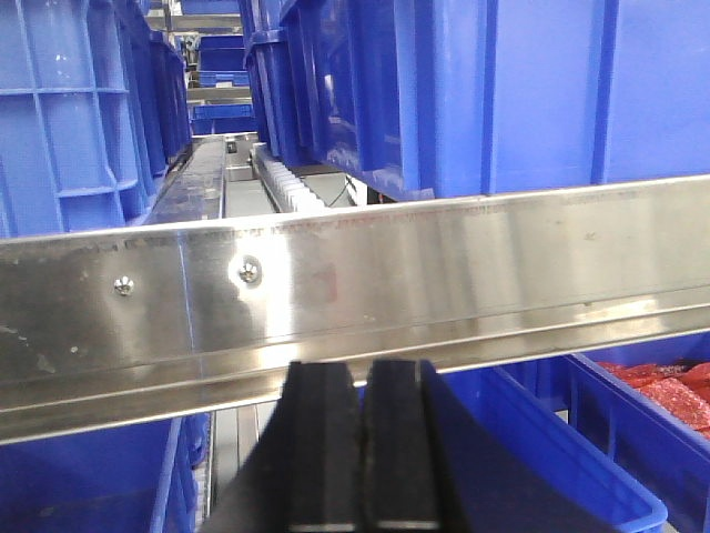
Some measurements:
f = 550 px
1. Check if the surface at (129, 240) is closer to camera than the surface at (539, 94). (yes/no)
Yes
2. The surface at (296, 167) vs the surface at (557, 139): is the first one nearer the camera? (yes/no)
No
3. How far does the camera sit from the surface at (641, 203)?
307 mm
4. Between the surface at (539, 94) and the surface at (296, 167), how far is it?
527 mm
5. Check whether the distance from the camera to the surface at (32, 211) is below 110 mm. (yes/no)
No
